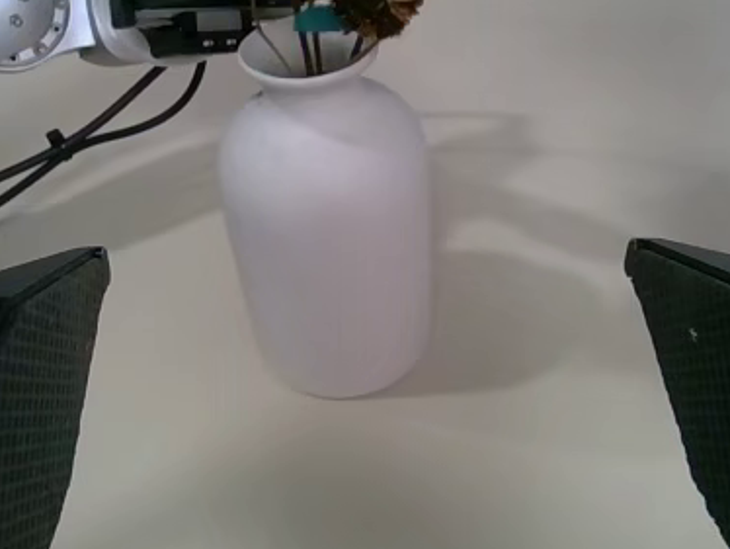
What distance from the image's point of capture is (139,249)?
390 mm

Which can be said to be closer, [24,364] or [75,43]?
[24,364]

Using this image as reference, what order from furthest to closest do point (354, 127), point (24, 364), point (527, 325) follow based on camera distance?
1. point (527, 325)
2. point (354, 127)
3. point (24, 364)

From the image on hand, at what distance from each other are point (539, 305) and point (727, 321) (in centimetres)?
27.0

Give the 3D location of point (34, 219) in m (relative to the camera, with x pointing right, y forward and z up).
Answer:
(-0.181, 0.409, 0.030)

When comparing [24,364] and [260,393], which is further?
[260,393]

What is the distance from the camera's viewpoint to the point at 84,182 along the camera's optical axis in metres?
0.428

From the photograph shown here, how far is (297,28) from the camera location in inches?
9.33

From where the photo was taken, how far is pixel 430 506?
0.287 m

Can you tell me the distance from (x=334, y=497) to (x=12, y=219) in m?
0.244

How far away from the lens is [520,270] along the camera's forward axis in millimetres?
365

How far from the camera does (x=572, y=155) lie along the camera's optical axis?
1.379ft

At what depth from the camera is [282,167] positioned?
0.252m

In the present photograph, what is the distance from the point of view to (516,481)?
0.959ft

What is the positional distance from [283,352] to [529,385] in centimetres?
10.0

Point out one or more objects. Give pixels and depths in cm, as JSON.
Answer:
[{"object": "short vase", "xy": [326, 243], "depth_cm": 26.6}]

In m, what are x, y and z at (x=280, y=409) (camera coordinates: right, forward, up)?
(-0.035, 0.319, -0.054)

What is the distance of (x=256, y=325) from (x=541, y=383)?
0.117 metres
